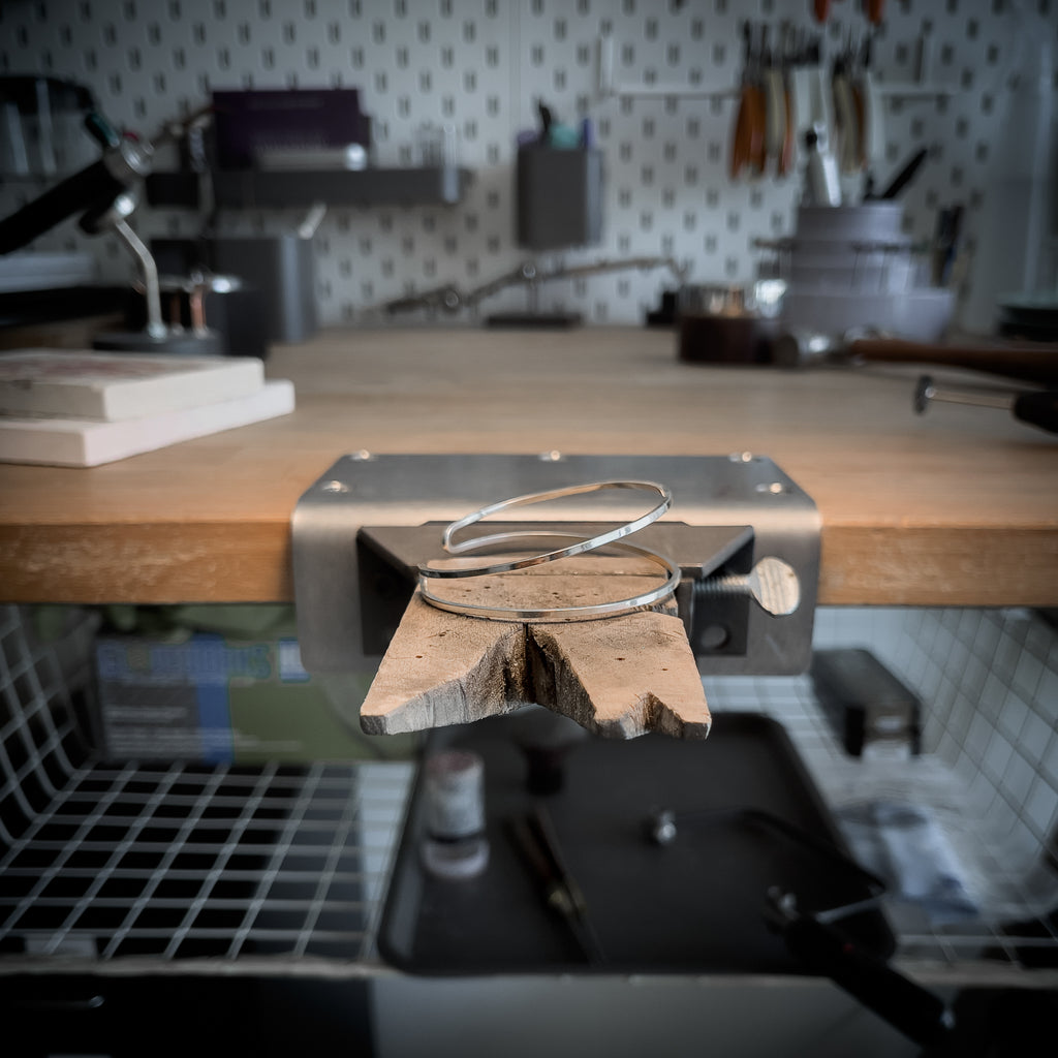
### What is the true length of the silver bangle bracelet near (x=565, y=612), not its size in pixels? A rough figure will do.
about 6cm

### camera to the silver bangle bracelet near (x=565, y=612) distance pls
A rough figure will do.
about 32cm

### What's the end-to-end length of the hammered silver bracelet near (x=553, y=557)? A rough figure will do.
about 6cm

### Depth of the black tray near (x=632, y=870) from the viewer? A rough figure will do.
about 68cm

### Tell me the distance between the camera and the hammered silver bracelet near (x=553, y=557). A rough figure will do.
about 34cm

